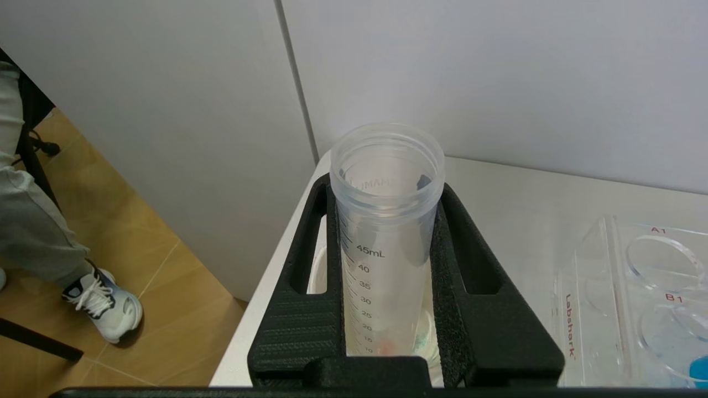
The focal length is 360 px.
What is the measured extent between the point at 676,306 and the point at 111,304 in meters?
1.33

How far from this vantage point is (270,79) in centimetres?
33.6

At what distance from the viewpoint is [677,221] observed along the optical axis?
26.2 centimetres

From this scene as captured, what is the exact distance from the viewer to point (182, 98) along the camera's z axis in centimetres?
41.0

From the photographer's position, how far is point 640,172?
28.3 cm

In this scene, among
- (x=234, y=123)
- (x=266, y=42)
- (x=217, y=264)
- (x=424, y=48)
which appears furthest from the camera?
(x=217, y=264)

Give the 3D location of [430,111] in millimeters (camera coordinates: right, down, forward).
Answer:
(68, -72, 304)

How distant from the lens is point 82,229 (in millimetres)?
1398

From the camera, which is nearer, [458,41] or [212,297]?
[458,41]

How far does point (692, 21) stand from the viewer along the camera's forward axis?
0.20m

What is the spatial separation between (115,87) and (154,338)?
0.93m

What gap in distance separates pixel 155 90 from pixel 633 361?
0.49 metres

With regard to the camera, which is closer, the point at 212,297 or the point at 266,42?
the point at 266,42

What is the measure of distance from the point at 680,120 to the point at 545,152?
8.5 centimetres

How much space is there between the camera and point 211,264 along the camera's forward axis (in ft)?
3.12

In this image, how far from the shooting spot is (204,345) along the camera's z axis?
1.06 metres

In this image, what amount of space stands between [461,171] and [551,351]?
27.2 centimetres

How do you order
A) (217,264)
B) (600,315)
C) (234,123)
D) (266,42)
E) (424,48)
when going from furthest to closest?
1. (217,264)
2. (234,123)
3. (266,42)
4. (424,48)
5. (600,315)

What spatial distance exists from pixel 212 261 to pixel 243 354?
0.74 meters

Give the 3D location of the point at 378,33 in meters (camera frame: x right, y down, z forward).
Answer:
(0.021, -0.120, 0.263)

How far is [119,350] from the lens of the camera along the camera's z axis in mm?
1092

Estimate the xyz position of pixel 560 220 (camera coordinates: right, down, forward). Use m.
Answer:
(0.165, 0.019, 0.280)

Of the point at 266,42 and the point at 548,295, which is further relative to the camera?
the point at 266,42
